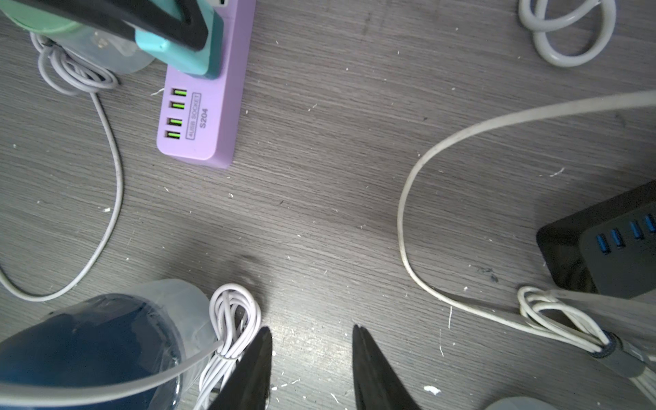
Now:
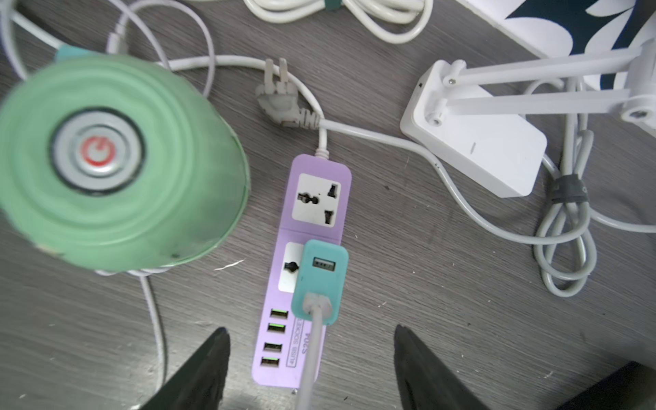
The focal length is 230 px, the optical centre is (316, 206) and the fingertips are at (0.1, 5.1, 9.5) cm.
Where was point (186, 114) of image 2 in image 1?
out of view
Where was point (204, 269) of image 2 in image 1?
[142, 95]
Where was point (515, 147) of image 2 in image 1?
out of view
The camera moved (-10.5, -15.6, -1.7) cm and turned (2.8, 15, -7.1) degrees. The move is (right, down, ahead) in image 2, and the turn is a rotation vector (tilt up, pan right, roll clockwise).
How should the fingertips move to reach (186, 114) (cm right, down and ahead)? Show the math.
Same point in image 1: out of view, so can't triangulate
Depth: about 8.2 cm
Right of the camera: about -4.6 cm
Down from the camera: about -3.1 cm
From the fingertips = (right, down, depth) - fingertips = (-4.6, -3.1, 8.2) - (0.1, 5.1, 9.5) = (-4.7, -8.2, -1.3) cm
Between the fingers? no
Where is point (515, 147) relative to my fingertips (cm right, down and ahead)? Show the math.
Same point in image 1: out of view, so can't triangulate
Depth: about 21.8 cm
Right of the camera: about 19.0 cm
Down from the camera: about -5.3 cm
From the fingertips = (right, down, depth) - fingertips = (19.0, -5.3, 21.8) - (0.1, 5.1, 9.5) = (18.9, -10.4, 12.3) cm
Between the fingers? no
